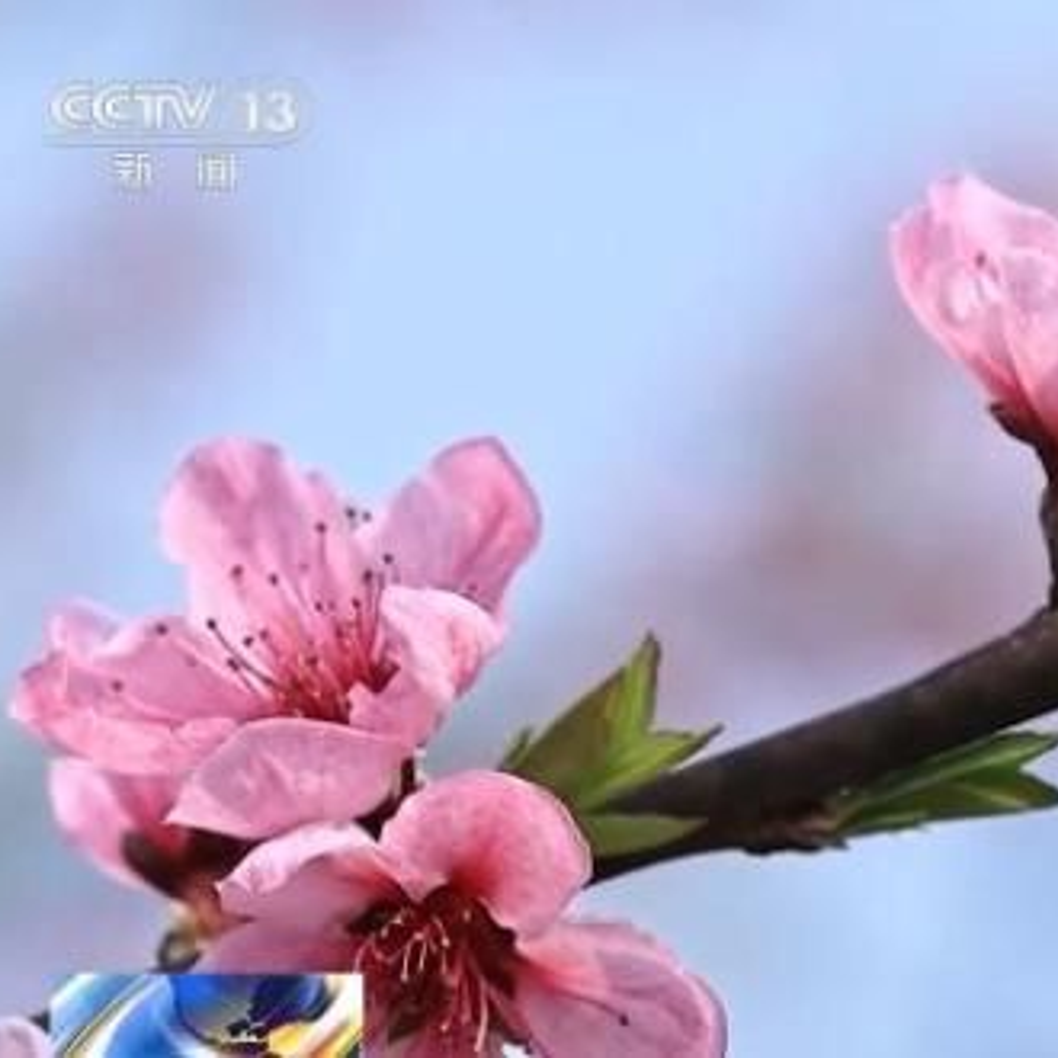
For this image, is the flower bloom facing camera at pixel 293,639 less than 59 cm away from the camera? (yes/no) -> yes
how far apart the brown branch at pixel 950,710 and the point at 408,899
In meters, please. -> 0.040
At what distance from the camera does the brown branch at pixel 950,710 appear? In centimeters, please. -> 31.3
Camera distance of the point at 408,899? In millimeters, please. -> 318
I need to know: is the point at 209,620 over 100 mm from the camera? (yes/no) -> yes
